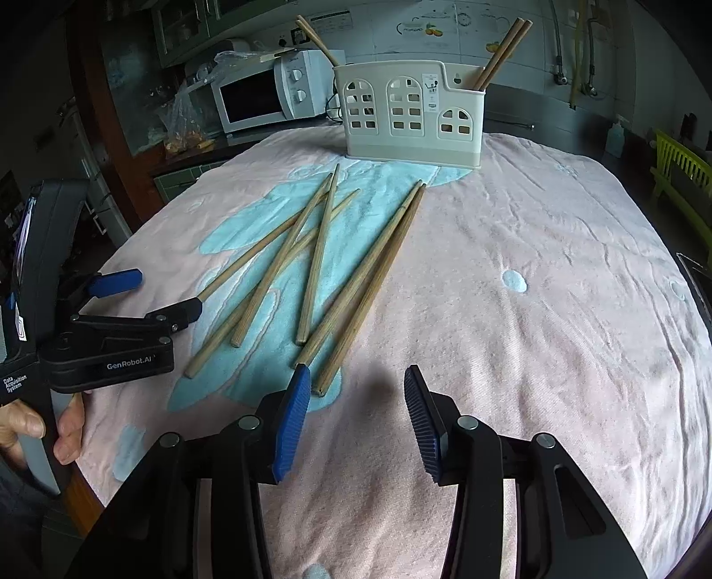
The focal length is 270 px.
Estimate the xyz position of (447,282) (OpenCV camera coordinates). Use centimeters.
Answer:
(6.3, -1.4, 17.8)

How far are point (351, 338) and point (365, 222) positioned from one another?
4.78 inches

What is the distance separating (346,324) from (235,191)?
0.291m

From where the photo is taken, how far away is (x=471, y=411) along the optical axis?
118 millimetres

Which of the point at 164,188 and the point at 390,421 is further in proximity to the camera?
the point at 164,188

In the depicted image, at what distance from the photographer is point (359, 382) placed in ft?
0.458

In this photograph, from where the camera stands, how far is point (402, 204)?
9.86 inches

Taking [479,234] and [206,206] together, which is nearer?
[479,234]

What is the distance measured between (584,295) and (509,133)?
59.8cm

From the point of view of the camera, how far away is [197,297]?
20.0 centimetres

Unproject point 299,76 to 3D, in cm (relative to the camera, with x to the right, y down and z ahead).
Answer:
(-16.8, -69.1, 61.1)

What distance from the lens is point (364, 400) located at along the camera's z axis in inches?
5.23

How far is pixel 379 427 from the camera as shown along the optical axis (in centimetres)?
12.2

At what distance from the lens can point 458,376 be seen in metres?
0.133

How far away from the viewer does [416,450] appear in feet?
0.366

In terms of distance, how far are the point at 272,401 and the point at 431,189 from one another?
10.34 inches

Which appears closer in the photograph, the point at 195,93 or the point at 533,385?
the point at 533,385

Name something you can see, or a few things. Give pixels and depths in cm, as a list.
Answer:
- caddy [463,100]: 24.0 cm
